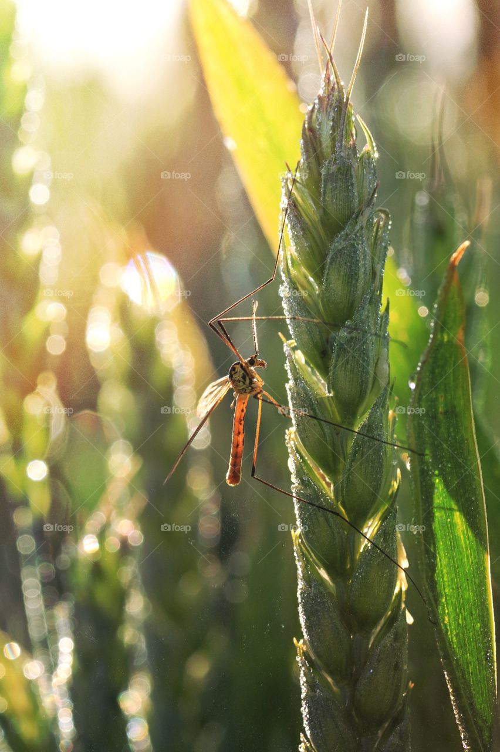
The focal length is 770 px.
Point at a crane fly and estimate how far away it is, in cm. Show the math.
Location: (254, 387)
Edges: (226, 309), (425, 601)
Size in the image = √((425 - 226)² + (601 - 309)²) = 353 px
Actual size ≈ 4.4 cm
Depth = focal length × actual size / size in the image = 770 × 4.4 / 353 = 9.6 cm
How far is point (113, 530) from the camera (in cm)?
8.8
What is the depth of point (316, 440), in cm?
6.3
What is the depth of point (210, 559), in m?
0.094
